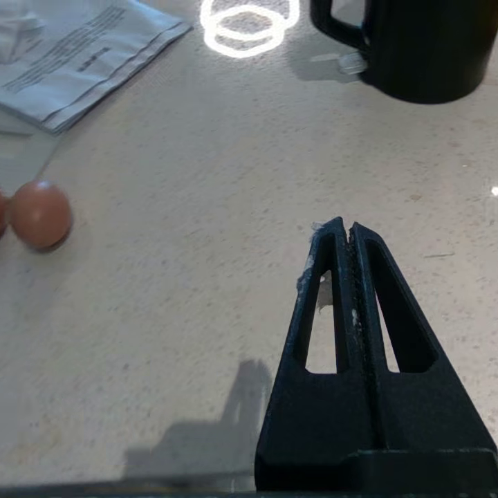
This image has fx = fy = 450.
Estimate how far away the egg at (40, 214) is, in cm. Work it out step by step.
Physical size ≈ 5.8 cm
Edge pixels: (40, 180), (40, 249)
Apparent size = 249 - 180 = 69 px
Depth = focal length * physical size / apparent size = 450 * 5.8 / 69 = 37.8 cm
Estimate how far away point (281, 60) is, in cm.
49.3
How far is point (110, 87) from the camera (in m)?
0.471
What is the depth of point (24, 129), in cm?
45.3
